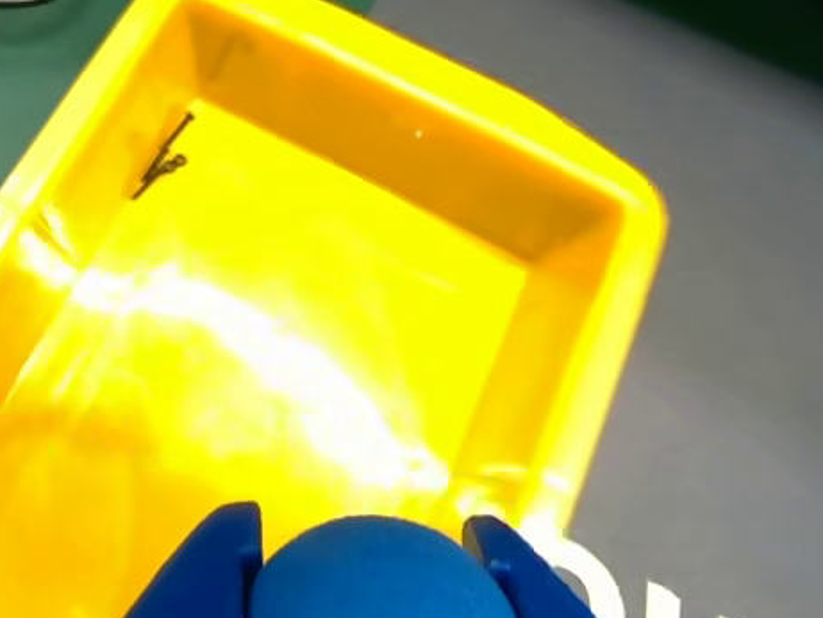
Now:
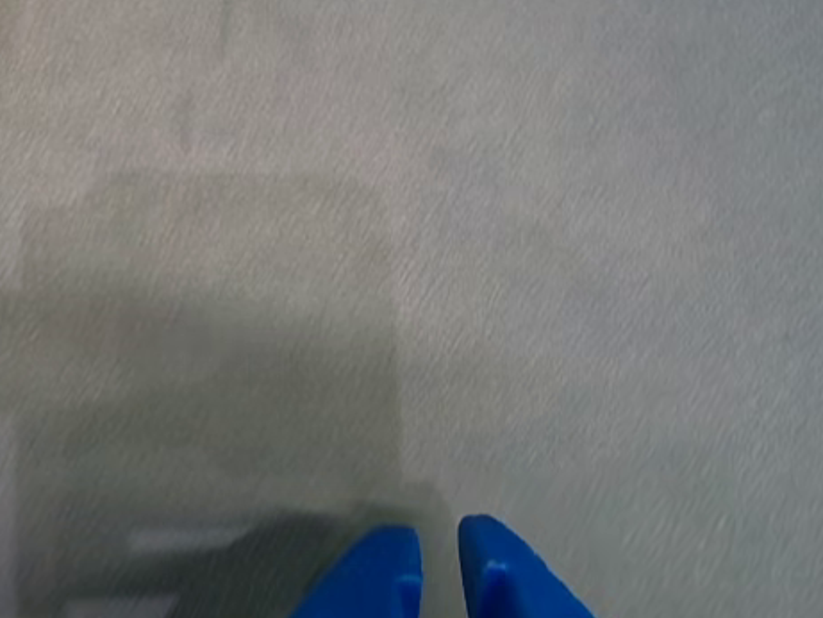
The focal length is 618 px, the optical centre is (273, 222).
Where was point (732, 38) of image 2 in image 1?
out of view
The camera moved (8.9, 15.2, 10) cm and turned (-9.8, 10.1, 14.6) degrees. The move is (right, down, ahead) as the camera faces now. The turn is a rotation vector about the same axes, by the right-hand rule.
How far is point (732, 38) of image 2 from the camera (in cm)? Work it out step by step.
Same point in image 1: out of view, so can't triangulate
Estimated depth ≈ 10.4 cm
